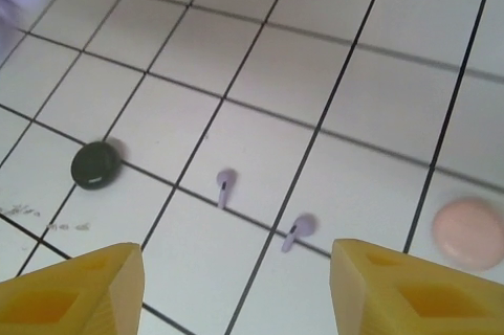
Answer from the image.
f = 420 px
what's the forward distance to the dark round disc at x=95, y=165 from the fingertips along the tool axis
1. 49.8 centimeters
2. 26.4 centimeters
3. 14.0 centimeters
2. 26.4 centimeters

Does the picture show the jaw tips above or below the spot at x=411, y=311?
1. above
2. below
1. above

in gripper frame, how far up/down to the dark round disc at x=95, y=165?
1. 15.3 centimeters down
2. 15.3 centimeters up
1. 15.3 centimeters down

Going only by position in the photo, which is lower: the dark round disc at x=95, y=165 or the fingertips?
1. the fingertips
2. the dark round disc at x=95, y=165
1. the fingertips

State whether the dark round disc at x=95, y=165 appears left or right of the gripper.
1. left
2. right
1. left

